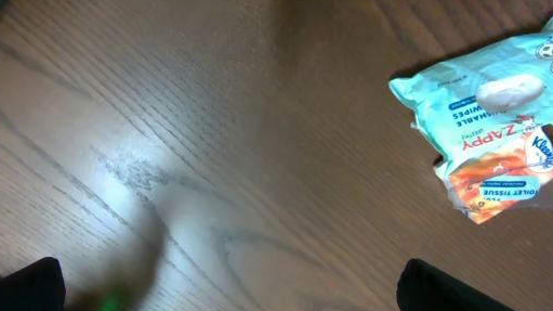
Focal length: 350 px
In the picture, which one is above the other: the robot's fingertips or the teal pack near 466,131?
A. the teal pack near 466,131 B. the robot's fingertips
A.
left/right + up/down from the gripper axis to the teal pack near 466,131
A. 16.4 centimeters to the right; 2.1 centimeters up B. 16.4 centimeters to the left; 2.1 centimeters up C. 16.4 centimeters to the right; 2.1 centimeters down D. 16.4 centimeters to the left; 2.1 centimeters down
C.
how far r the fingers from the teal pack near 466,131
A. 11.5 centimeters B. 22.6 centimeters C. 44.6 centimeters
B.
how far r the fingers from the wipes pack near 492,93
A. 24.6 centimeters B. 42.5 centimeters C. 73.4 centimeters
A.
